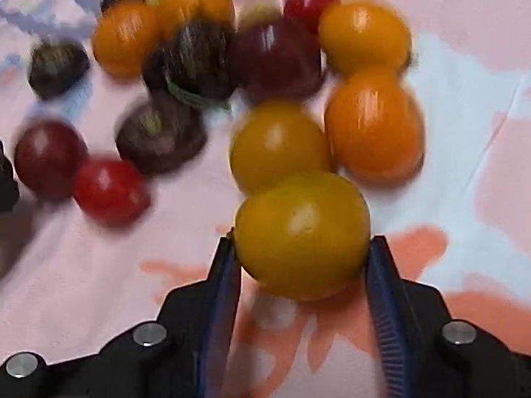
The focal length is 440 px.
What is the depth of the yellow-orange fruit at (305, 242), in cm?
11.8
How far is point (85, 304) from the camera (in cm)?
14.8
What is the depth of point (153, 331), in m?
0.08
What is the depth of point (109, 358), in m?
0.07
